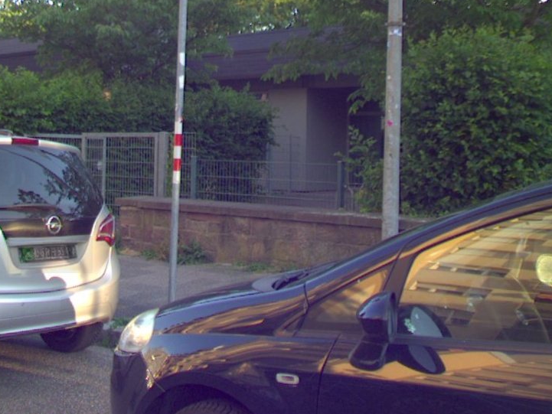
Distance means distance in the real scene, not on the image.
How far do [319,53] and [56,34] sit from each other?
5.64 m

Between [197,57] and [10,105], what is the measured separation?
6134 millimetres

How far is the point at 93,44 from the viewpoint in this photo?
14822 millimetres

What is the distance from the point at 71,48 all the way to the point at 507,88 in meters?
10.1

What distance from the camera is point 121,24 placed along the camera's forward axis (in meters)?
13.6

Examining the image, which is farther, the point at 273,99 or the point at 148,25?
the point at 273,99

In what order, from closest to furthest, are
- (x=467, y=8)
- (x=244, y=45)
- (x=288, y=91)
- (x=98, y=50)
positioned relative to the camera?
(x=467, y=8), (x=98, y=50), (x=288, y=91), (x=244, y=45)

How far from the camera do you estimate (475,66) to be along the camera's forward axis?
304 inches

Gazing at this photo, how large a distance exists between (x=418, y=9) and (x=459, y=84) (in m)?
4.15

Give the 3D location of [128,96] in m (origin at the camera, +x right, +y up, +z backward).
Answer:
(-2.77, 1.99, -13.99)

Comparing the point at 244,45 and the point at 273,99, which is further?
the point at 244,45

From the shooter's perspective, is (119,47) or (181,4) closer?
(181,4)

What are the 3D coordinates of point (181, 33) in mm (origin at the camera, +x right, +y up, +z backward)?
(-1757, 3134, -13896)

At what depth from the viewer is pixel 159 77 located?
1565cm

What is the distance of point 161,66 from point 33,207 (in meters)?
12.4

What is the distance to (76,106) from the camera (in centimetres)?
1245

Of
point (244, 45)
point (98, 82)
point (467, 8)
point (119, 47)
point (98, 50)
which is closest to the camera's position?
point (467, 8)

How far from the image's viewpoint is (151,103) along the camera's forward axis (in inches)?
559

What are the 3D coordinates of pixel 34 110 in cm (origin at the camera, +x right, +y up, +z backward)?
(-390, 149, -1190)

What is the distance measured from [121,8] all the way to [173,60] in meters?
1.55

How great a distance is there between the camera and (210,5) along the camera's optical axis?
47.3 ft

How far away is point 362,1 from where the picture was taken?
1154 cm

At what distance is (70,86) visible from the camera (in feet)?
41.8
